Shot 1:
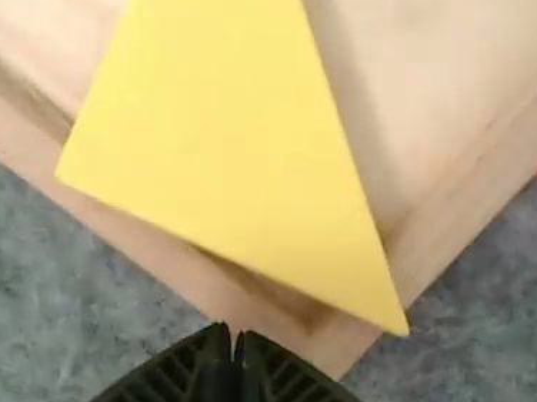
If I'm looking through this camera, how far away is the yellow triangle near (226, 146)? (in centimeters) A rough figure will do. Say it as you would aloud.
Eleven centimetres
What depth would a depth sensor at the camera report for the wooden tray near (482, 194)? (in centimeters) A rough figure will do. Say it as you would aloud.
Twelve centimetres
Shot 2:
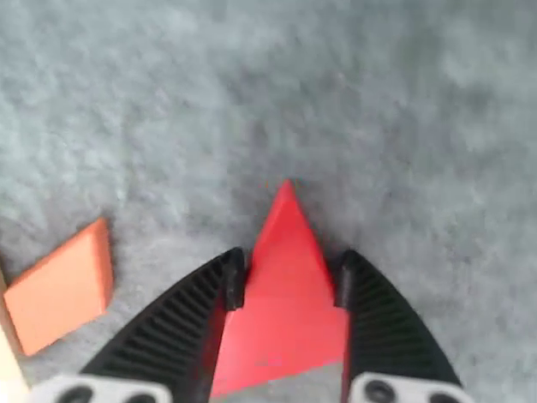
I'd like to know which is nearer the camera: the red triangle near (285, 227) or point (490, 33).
Point (490, 33)
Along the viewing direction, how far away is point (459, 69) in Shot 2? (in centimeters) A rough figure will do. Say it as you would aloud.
Nine centimetres
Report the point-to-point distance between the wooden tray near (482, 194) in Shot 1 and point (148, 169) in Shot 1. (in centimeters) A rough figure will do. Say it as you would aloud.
Six centimetres
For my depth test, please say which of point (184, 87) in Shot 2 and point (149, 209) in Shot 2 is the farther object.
Point (149, 209) in Shot 2
